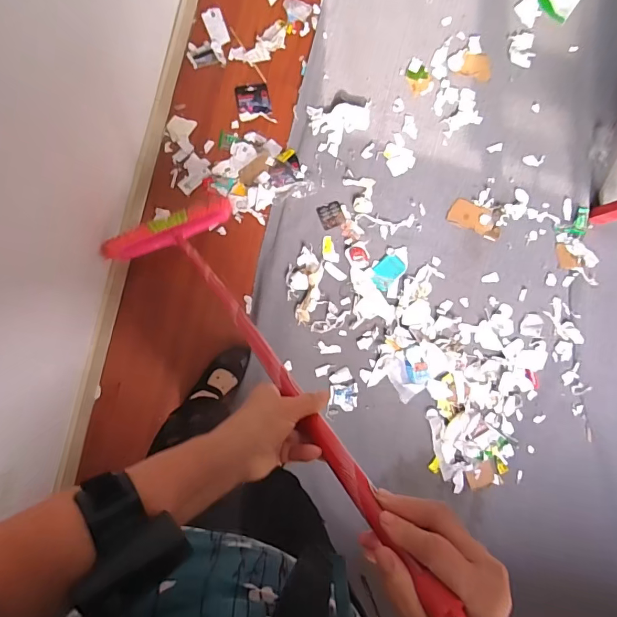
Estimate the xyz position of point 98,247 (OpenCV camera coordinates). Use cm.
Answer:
(-54.3, -15.8, 108.0)

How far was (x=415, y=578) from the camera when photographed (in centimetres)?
28.7

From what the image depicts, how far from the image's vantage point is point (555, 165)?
138.4 centimetres

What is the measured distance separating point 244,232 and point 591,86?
129.8cm

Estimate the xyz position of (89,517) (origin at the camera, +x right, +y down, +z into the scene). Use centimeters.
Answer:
(-15.0, 14.3, 28.7)

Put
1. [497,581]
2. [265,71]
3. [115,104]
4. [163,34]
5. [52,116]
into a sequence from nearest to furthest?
[497,581] → [52,116] → [115,104] → [163,34] → [265,71]

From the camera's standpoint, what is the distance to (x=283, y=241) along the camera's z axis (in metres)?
1.296

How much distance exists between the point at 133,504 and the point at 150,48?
3.842ft

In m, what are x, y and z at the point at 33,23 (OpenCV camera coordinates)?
(-0.452, -0.468, 0.686)

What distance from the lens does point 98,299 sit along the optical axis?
113.6 cm

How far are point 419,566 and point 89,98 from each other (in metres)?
1.022

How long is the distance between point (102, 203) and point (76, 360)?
16.49 inches

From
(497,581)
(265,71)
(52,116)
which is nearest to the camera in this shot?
(497,581)

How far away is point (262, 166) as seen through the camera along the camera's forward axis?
1.273 m

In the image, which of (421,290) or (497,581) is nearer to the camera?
(497,581)

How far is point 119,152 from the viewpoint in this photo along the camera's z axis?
106.5 cm

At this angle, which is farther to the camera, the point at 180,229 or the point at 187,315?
the point at 187,315

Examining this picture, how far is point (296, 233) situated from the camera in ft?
4.272

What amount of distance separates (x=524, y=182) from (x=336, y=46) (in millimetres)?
758

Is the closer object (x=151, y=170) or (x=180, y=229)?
(x=180, y=229)

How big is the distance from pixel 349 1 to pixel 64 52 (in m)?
0.947

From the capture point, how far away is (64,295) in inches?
39.11

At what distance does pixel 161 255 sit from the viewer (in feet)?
3.991
